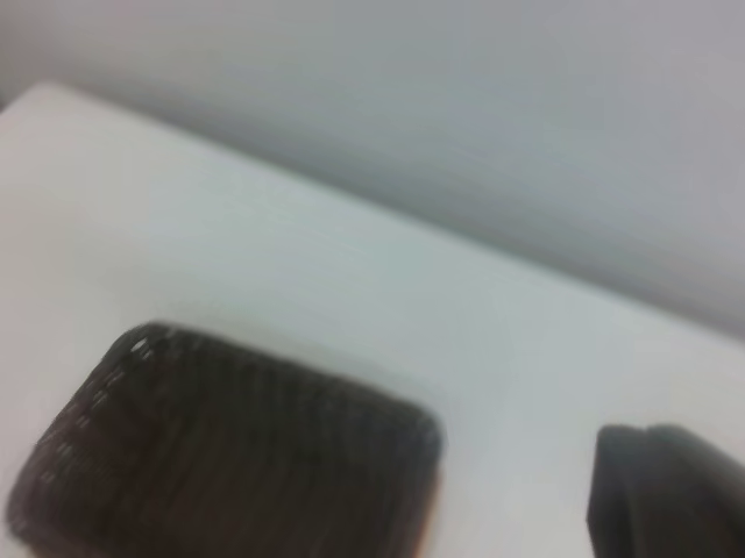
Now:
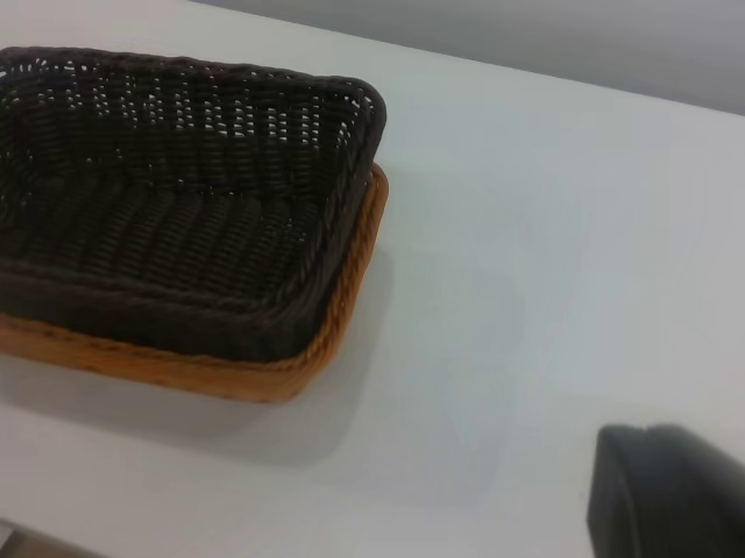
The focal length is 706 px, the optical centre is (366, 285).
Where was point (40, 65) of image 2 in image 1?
[177, 335]
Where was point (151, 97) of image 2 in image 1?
[264, 368]
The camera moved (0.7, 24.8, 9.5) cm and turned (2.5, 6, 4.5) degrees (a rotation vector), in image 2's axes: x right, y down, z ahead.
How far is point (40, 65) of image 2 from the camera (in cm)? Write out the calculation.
Match in image 1: (177, 335)
Lens distortion: small
With the camera's turn undone = (177, 335) rotated by (-2.5, -6, -4.5) degrees = (100, 387)
Disparity in y = 387 - 65 = 322 px
Pixels from centre = 387 - 285 = 102 px
Depth = (focal length · move down - pixels from centre · move ahead) / disparity = (706 · 24.8 - 102 · 9.5) / 322 = (17508.8 - 969) / 322 = 16539.8 / 322 = 51.4 cm
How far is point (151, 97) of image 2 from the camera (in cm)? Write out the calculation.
Match in image 1: (264, 368)
Lens distortion: small
With the camera's turn undone = (264, 368) rotated by (-2.5, -6, -4.5) degrees = (195, 412)
Disparity in y = 412 - 97 = 315 px
Pixels from centre = 412 - 285 = 127 px
Depth = (focal length · move down - pixels from centre · move ahead) / disparity = (706 · 24.8 - 127 · 9.5) / 315 = (17508.8 - 1206.5) / 315 = 16302.3 / 315 = 51.8 cm
